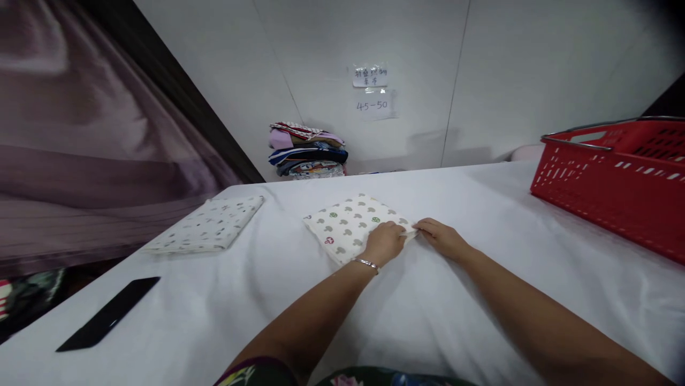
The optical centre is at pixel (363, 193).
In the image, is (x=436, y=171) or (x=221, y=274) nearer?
(x=221, y=274)

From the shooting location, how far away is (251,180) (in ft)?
5.638

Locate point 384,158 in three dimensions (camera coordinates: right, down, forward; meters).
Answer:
(0.175, -0.387, 1.386)

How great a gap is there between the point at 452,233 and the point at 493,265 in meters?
0.099

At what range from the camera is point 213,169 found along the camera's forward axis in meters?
1.336

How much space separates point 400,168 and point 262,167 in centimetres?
111.9

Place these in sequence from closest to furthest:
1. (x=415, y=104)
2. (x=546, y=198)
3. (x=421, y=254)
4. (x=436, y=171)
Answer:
1. (x=421, y=254)
2. (x=546, y=198)
3. (x=436, y=171)
4. (x=415, y=104)

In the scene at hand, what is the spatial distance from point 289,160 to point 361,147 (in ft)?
1.893

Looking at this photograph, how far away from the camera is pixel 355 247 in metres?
0.404

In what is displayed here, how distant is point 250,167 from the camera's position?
62.25 inches

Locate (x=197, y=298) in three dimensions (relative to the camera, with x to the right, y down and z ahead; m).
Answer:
(-0.382, 0.322, 0.383)

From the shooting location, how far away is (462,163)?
4.660ft

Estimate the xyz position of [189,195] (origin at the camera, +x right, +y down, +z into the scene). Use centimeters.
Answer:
(-129.8, 1.7, 124.1)

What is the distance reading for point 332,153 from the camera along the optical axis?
99.7 cm

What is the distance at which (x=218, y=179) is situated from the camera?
1.412 m

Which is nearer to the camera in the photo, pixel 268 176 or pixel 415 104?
pixel 415 104

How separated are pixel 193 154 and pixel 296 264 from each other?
1.434 m

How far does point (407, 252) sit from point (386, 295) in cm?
12.6

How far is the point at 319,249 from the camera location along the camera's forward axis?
1.491ft

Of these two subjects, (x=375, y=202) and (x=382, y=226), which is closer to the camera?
(x=382, y=226)

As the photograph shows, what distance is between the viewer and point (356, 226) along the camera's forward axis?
46.7 centimetres

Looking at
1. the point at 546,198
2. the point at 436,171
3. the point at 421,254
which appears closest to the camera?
the point at 421,254

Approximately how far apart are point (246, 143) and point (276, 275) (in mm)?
1200
